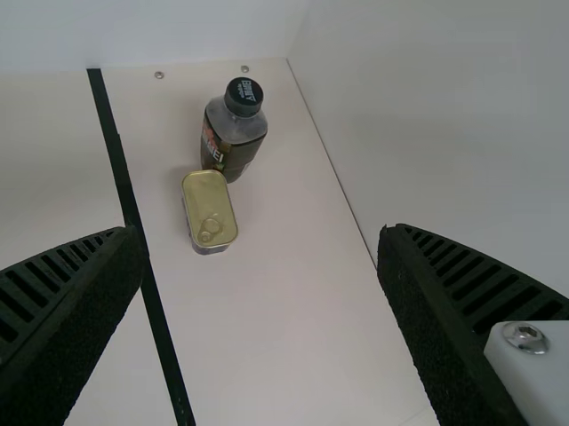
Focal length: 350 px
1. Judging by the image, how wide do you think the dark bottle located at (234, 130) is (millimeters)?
Somewhere near 72 millimeters.
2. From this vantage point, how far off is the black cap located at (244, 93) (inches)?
It's roughly 14.3 inches from the lens.
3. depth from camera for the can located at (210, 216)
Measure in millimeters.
Roughly 427 millimeters.
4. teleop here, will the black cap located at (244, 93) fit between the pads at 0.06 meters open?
Yep.
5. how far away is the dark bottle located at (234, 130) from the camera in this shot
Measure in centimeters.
38.6 centimeters or so.
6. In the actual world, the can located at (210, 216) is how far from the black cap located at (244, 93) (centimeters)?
Best guess: 15.2 centimeters.
